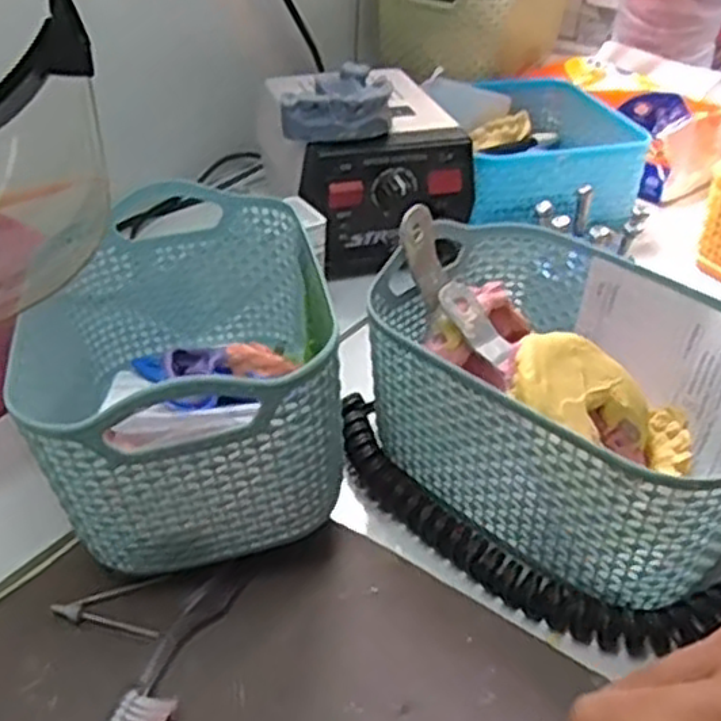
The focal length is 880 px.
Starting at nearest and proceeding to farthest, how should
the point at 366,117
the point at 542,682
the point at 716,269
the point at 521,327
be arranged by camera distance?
the point at 542,682, the point at 521,327, the point at 366,117, the point at 716,269

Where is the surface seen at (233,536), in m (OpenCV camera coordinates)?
(-0.047, 0.065, 0.323)

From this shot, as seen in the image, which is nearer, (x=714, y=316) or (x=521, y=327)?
(x=714, y=316)

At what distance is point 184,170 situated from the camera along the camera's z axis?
0.69 m

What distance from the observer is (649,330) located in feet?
1.29

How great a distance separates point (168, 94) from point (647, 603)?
20.40 inches

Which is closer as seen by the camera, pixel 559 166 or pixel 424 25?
pixel 559 166

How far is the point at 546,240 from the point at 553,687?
20.0cm

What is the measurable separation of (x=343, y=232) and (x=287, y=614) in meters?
0.25

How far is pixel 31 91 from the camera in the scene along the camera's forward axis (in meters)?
0.40

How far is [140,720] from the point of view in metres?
0.28

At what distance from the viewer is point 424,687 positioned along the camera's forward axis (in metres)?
0.31

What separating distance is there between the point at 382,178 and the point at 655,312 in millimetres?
177

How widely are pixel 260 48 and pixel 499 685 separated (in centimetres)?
48.9

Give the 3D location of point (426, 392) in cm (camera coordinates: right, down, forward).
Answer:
(2.6, 1.2, 34.5)

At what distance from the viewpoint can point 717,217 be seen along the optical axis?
526 mm

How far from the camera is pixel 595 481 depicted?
29.9cm

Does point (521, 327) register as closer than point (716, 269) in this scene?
Yes

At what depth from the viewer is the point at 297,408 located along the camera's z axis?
0.984ft

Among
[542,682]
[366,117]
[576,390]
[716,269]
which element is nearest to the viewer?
[542,682]

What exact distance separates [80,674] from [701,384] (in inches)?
10.70

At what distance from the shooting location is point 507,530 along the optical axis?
34.6 centimetres

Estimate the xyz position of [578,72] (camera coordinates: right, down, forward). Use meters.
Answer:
(0.166, -0.219, 0.673)
